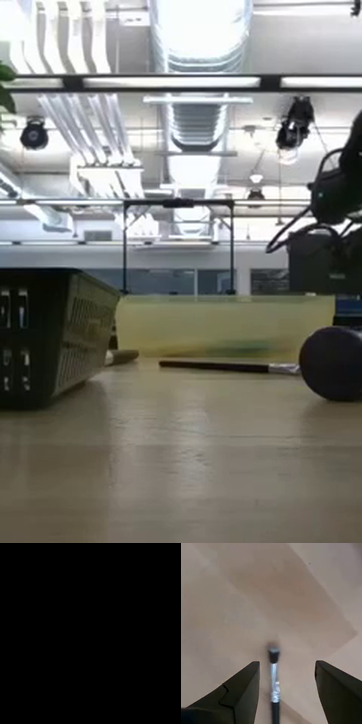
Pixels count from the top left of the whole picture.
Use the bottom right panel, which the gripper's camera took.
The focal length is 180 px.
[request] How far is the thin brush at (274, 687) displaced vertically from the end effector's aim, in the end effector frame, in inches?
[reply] 1.7 in down
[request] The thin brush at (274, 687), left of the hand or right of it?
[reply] left
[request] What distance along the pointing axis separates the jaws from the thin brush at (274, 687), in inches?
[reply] 1.8 in
